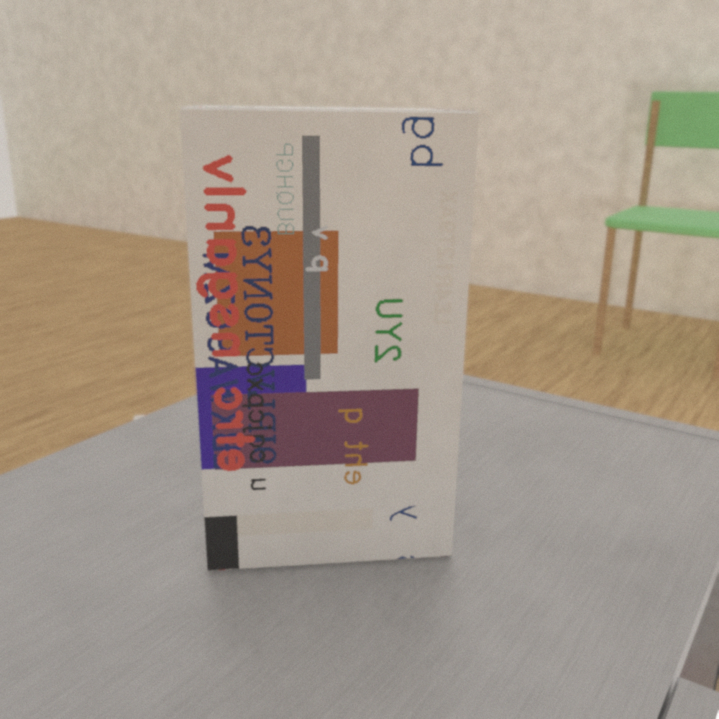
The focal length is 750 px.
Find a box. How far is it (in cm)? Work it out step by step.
Position in the image: (328, 327)
Edges: (329, 107), (356, 561)
Size in pixels = sqrt((356 - 329)^2 + (561 - 107)^2) = 455 px
Physical size: about 16.3 cm
Distance from the camera = focal length * physical size / size in pixels = 750 * 16.3 / 455 = 26.9 cm
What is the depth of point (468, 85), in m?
3.294
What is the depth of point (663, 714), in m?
0.218
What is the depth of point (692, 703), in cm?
22.1
